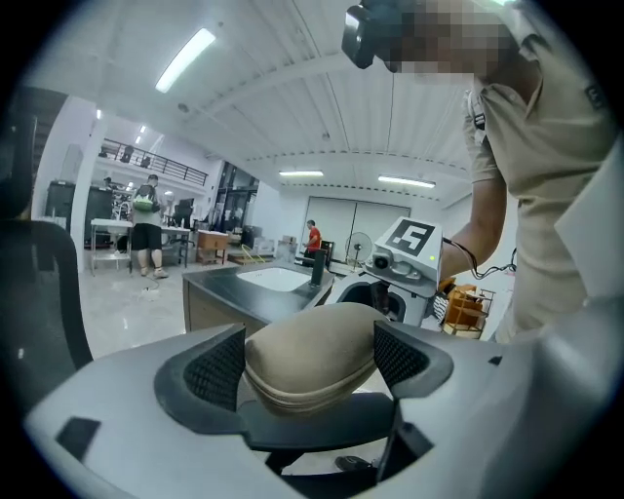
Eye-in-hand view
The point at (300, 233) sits 523cm from the camera.
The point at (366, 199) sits 443cm from the camera.
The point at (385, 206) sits 431cm from the camera.
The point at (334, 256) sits 496cm from the camera.
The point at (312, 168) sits 359cm from the camera.
